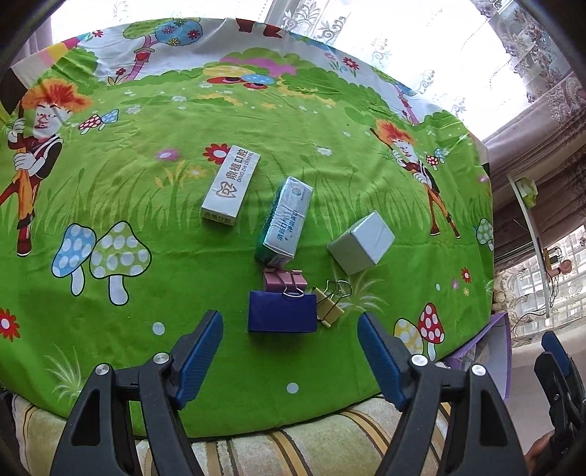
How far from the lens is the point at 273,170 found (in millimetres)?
222

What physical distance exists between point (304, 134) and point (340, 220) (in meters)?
0.128

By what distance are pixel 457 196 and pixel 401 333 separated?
1.056 feet

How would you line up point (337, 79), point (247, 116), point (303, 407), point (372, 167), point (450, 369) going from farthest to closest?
point (337, 79) > point (372, 167) > point (247, 116) > point (303, 407) > point (450, 369)

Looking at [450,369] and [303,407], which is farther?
[303,407]

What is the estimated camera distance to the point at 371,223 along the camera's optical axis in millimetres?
187

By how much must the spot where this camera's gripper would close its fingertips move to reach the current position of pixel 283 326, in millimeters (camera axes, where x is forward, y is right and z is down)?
(16, -3, 14)

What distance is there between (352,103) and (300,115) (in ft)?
0.512

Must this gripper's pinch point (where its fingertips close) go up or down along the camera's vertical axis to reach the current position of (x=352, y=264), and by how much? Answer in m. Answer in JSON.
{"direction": "up", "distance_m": 0.024}

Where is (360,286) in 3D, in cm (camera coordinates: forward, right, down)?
(21.0, 6.9, 3.2)

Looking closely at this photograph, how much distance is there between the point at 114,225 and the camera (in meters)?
0.149

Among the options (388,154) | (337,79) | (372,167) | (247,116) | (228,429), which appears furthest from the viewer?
(337,79)

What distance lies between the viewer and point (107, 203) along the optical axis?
151 mm

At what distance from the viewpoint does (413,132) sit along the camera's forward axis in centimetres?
40.3

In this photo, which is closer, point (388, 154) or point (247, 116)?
point (247, 116)

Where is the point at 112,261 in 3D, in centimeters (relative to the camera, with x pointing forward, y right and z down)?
(13.9, -14.0, 0.7)

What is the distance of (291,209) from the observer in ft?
0.567

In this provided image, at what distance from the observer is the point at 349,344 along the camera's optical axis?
7.32 inches

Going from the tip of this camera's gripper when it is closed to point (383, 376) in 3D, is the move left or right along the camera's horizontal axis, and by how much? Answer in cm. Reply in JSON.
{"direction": "right", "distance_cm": 3.8}

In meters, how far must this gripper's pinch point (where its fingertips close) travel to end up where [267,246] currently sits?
0.050

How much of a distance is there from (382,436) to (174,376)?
16.0 centimetres

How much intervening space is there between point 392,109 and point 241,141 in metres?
0.392

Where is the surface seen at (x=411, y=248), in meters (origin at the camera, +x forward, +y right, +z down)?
(0.256, 0.154, -0.006)

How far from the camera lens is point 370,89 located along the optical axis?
15.29 inches

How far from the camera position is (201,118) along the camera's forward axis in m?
0.218

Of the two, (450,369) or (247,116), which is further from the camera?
(247,116)

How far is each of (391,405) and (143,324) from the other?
8.47 inches
